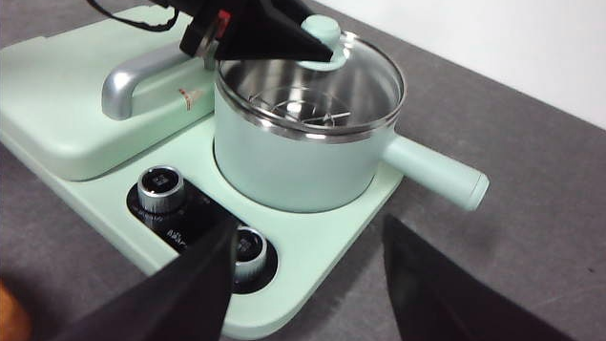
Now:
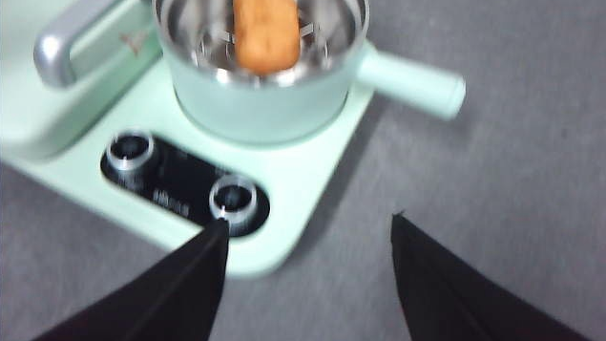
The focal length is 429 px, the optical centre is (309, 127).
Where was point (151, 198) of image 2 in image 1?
[164, 236]
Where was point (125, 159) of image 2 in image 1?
[152, 192]
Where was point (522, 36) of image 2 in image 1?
[550, 171]
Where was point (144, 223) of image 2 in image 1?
[152, 255]
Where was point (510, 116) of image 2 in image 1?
[534, 242]
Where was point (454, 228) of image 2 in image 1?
out of view
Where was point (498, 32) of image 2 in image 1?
[526, 164]
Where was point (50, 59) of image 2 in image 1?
[117, 90]
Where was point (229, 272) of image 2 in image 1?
[222, 324]
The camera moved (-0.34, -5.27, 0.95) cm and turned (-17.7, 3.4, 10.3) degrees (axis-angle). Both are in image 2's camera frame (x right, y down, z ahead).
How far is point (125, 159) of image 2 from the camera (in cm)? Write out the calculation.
Same point in image 1: (152, 192)
Lens distortion: small
Without the rotation = (152, 192) rotated by (17.7, -3.4, -10.3) degrees = (126, 89)
Shift in y = 89 - 159 = -70 px
Pixels from centre = 89 - 127 = -38 px
Depth = (focal length * move down - pixels from centre * move ahead) / shift = (429 * (-5.27) - (-38) * 0.95) / (-70) = (-2260.83 - (-36.1)) / (-70) = -2224.73 / (-70) = 31.8 cm
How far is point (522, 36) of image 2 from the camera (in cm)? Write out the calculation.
Same point in image 1: (550, 171)
Lens distortion: small
Without the rotation = (550, 171) rotated by (17.7, -3.4, -10.3) degrees = (516, -4)
Shift in y = -4 - 36 = -40 px
Pixels from centre = -4 - 127 = -131 px
Depth = (focal length * move down - pixels from centre * move ahead) / shift = (429 * (-5.27) - (-131) * 0.95) / (-40) = (-2260.83 - (-124.45)) / (-40) = -2136.38 / (-40) = 53.4 cm
